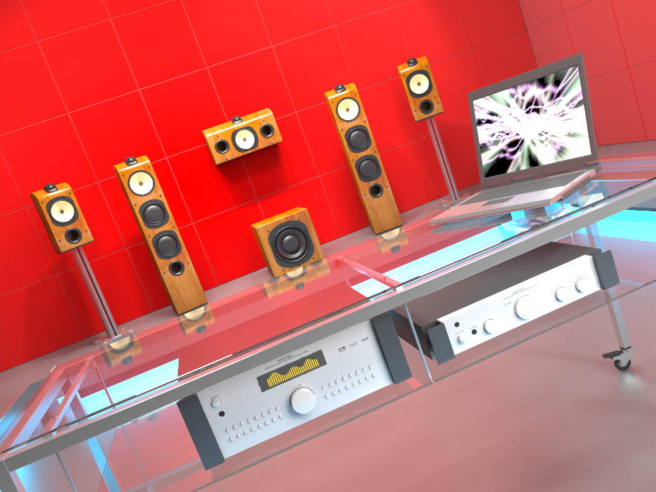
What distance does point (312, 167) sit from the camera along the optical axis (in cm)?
466

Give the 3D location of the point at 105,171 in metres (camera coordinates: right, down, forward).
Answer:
(-1.56, -0.52, 4.34)

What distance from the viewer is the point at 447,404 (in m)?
2.11

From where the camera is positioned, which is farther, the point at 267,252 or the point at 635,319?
the point at 267,252

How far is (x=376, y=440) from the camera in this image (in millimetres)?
2053

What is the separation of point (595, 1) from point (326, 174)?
2180 mm

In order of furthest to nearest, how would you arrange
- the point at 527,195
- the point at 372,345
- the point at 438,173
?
the point at 438,173 → the point at 527,195 → the point at 372,345

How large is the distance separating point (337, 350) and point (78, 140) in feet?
12.0

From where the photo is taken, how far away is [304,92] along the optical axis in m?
4.59

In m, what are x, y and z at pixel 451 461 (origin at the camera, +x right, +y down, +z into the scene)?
(0.36, 0.63, 1.78)

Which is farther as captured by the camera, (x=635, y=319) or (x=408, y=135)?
(x=408, y=135)

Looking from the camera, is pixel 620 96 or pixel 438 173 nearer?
pixel 620 96

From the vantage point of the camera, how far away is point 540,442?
5.63 feet

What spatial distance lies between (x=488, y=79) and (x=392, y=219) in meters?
1.54

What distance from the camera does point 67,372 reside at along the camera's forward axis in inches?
56.7

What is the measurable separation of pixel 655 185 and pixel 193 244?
366cm

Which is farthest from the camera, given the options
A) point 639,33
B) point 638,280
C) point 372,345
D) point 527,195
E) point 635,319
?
point 639,33

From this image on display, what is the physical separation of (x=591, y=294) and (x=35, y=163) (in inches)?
155

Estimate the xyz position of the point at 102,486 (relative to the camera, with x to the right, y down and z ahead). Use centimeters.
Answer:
(-47, 50, 128)

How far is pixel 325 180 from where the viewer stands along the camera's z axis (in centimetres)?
469

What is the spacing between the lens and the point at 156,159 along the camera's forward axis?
14.5ft

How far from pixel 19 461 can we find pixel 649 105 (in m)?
4.14

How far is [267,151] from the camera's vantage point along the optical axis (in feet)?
15.0
